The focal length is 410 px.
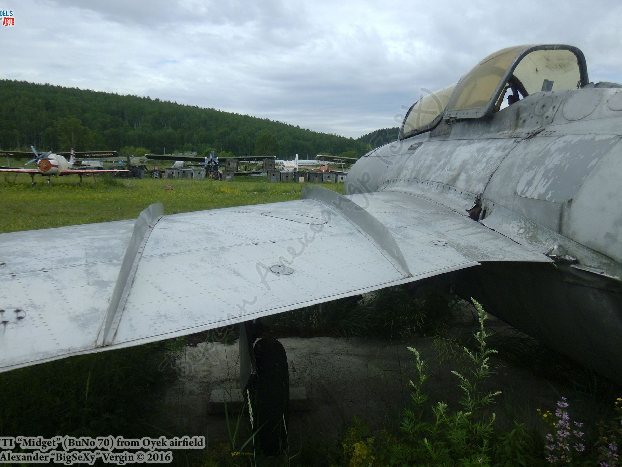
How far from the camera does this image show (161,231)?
2.71m

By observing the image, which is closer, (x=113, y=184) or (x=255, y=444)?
(x=255, y=444)

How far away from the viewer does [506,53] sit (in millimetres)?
3980

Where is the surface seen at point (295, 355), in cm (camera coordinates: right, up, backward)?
(-17, -135, -456)

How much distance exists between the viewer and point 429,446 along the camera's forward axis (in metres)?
2.23

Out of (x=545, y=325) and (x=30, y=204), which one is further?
(x=30, y=204)

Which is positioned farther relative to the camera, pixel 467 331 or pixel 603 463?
pixel 467 331

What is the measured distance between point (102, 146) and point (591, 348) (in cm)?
7179

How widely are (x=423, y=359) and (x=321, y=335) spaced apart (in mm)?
1309

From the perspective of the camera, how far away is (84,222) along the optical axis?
1017 centimetres

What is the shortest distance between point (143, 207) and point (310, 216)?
39.3ft

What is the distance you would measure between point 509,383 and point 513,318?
38.3 inches

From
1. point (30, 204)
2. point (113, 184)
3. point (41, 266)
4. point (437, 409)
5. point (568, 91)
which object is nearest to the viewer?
point (41, 266)

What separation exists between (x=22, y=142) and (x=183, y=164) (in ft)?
86.7

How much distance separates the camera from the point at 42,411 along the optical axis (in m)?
2.83

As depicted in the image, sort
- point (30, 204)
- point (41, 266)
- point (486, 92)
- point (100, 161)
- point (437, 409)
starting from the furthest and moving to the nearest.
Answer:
point (100, 161) → point (30, 204) → point (486, 92) → point (437, 409) → point (41, 266)

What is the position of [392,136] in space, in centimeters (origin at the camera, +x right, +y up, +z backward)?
(133, 158, -675)

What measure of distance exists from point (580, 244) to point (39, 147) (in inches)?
2838

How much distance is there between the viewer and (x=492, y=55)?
4.15 m

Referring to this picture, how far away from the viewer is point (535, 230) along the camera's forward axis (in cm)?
273

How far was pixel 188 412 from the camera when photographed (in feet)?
11.1

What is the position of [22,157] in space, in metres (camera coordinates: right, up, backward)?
(-21.27, 5.57, -29.90)

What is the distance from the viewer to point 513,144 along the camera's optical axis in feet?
11.1
